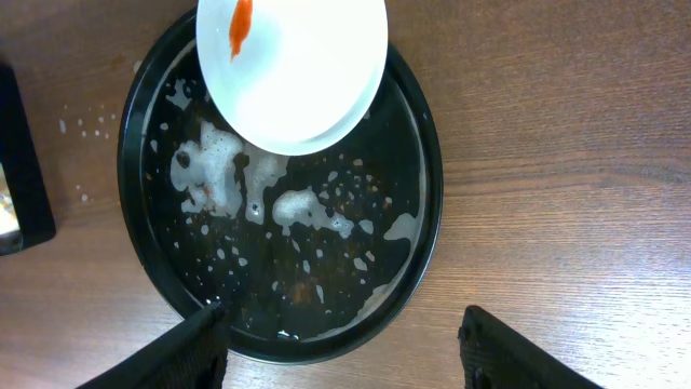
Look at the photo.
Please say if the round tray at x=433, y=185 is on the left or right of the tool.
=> right
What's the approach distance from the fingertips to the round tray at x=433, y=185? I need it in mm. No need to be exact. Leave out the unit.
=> 188
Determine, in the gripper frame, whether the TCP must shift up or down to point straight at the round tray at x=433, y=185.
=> down
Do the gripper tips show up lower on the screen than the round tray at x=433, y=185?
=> yes
